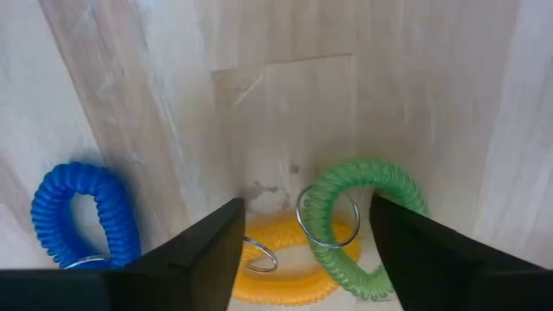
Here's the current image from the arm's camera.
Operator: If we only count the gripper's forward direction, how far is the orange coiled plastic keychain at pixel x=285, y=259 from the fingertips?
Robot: 0.5 centimeters
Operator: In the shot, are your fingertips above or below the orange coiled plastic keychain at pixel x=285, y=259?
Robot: above
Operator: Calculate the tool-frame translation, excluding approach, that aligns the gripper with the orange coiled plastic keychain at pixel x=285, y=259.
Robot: 0.7 centimeters left; 3.0 centimeters down
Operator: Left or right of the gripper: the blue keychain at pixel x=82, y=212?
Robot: left
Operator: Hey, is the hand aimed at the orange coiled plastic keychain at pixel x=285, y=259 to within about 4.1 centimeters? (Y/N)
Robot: Y
